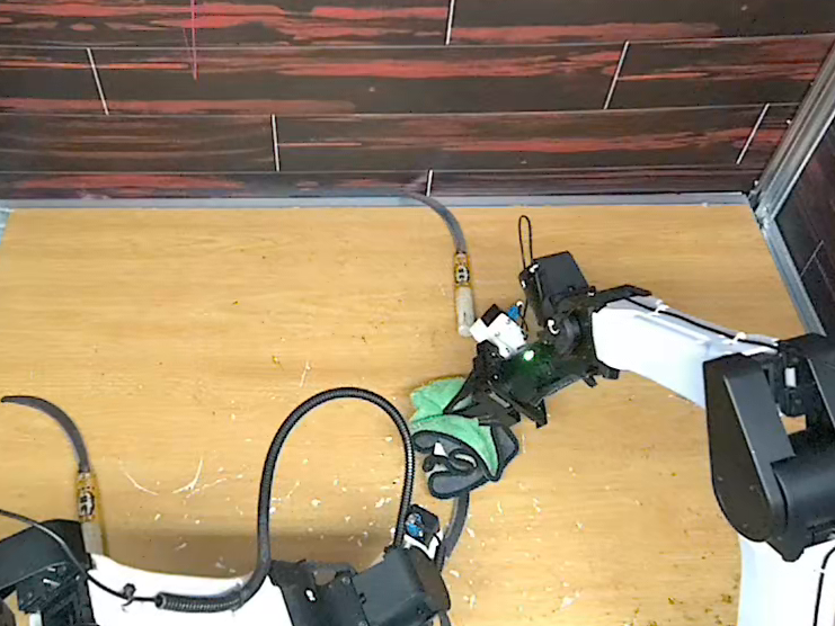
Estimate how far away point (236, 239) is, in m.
1.184
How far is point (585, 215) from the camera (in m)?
1.217
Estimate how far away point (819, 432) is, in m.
0.572
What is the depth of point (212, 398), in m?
1.022
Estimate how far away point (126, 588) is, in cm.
49.1
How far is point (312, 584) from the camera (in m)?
0.648
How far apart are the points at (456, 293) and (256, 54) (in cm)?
40.5
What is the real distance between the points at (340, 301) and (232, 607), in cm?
59.6
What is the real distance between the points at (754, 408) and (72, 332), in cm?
81.9
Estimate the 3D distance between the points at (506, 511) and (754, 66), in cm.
66.0
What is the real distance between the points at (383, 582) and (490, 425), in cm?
31.1
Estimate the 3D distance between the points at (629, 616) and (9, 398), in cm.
75.3
